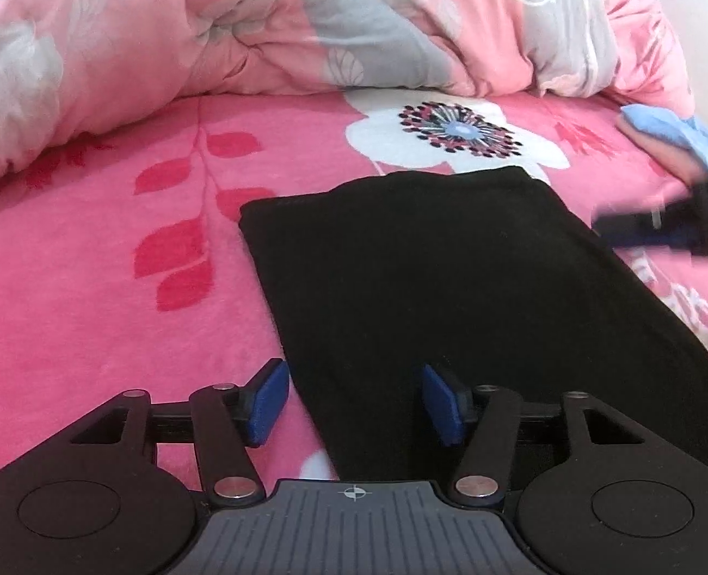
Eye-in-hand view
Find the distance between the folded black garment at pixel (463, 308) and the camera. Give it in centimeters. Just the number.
20.4
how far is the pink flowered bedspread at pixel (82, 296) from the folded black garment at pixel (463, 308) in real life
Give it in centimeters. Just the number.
20.4
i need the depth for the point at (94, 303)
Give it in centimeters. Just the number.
18.4
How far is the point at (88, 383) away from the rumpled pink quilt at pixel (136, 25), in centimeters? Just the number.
24.3
